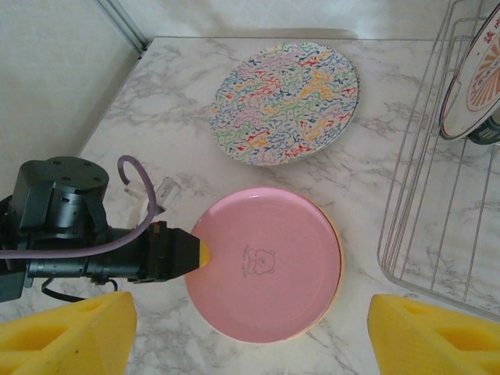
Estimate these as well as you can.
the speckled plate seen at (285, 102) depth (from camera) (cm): 51.3
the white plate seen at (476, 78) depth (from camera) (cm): 36.6
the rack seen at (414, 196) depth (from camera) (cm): 39.4
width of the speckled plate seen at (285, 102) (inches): 10.0
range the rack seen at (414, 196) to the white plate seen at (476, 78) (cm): 15.7
